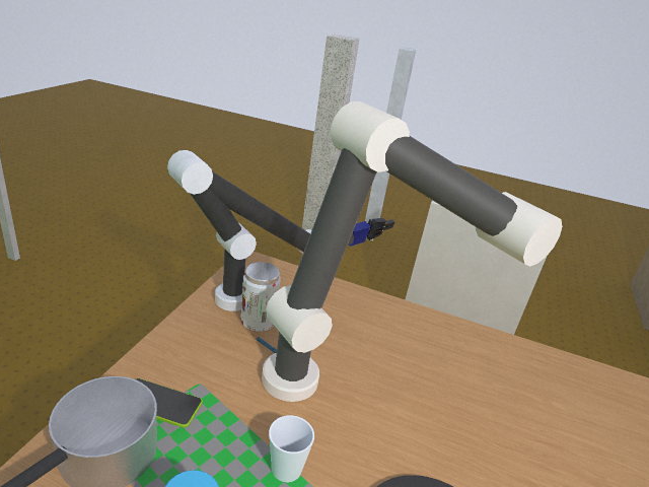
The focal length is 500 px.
Operator: Work out how far the jar seen at x=259, y=294 is from the camera's viewpoint.
(1) 1.139 m
(2) 0.574 m
(3) 0.289 m
Robot: 1
Operator: Work out how far the cup seen at x=293, y=440 is from the camera's viewpoint.
(1) 0.468 m
(2) 0.897 m
Robot: 2
Operator: Work out how far the pot seen at x=98, y=431 is from the camera's viewpoint.
(1) 1.780 m
(2) 0.891 m
(3) 3.558 m
Robot: 2
